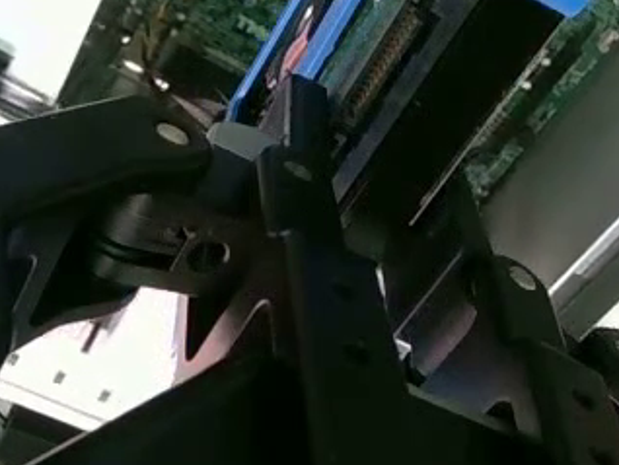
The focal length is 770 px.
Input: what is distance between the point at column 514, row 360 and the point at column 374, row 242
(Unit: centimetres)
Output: Close to 4.5 centimetres.
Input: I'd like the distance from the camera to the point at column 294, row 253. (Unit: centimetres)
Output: Looks like 9.3 centimetres.
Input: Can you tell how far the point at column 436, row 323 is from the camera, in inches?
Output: The camera is 5.1 inches from the point at column 436, row 323.
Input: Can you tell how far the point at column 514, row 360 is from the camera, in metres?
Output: 0.101 metres or so.
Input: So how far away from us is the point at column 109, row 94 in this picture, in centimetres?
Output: Maybe 40.4 centimetres.
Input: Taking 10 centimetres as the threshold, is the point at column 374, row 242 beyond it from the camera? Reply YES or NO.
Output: YES
